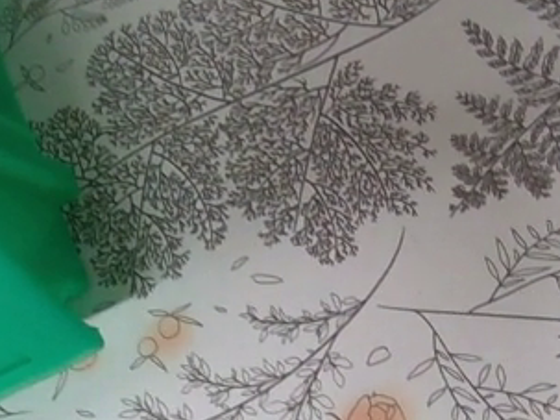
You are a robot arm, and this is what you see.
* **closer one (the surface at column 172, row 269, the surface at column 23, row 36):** surface at column 172, row 269
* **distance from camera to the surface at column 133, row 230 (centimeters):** 22.4
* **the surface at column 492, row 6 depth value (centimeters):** 20.2
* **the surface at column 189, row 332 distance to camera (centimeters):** 21.2
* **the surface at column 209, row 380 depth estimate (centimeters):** 20.7
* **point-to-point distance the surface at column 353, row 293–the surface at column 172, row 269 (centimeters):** 5.6
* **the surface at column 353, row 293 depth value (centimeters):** 19.9
